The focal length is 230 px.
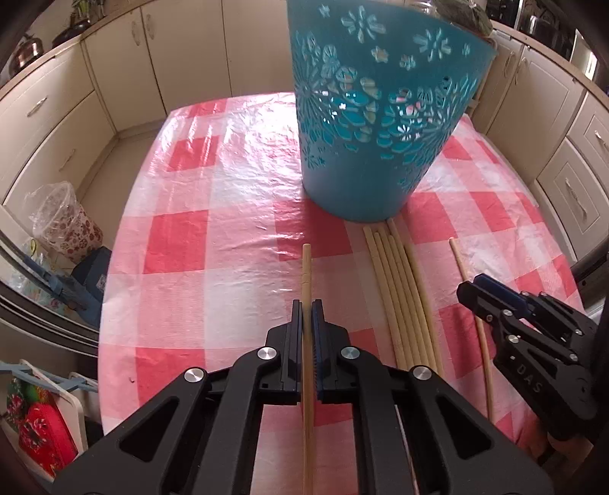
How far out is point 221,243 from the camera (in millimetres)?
170

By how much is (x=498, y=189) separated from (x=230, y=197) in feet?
1.076

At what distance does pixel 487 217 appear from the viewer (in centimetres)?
19.8

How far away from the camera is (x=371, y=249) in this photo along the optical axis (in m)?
0.174

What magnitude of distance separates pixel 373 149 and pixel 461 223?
0.465 feet

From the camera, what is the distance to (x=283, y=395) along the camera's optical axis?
63 mm

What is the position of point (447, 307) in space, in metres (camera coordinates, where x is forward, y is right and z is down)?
(0.150, 0.111, 0.046)

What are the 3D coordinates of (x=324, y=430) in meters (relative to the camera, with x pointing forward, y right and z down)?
(0.107, 0.013, 0.109)

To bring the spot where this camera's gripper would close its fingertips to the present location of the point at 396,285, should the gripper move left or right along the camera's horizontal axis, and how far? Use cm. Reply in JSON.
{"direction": "right", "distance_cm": 6.8}

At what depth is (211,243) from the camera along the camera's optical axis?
17.0cm

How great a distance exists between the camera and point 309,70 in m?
0.098

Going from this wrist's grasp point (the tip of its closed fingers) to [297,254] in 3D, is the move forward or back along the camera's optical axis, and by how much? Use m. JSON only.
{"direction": "forward", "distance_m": 0.039}

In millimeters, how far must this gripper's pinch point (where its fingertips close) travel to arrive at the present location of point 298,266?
40

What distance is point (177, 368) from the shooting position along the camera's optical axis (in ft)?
0.395

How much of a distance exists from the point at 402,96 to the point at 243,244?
14.2 cm

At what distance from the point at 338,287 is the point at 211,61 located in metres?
1.103

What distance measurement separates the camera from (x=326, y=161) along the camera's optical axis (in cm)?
14.5

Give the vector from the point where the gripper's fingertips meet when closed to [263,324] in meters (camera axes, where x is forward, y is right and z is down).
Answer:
(0.012, -0.024, 0.014)

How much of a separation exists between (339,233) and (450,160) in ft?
0.656

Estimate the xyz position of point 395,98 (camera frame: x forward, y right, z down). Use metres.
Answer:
(0.087, 0.043, -0.069)

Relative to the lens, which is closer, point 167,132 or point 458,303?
point 458,303

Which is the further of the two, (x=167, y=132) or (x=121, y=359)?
(x=167, y=132)

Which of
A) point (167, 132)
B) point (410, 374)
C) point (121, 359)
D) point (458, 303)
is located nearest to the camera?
point (410, 374)

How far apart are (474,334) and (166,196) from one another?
290mm

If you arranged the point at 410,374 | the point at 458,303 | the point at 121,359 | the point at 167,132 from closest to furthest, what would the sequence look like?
1. the point at 410,374
2. the point at 121,359
3. the point at 458,303
4. the point at 167,132

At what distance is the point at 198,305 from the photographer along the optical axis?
0.476 feet
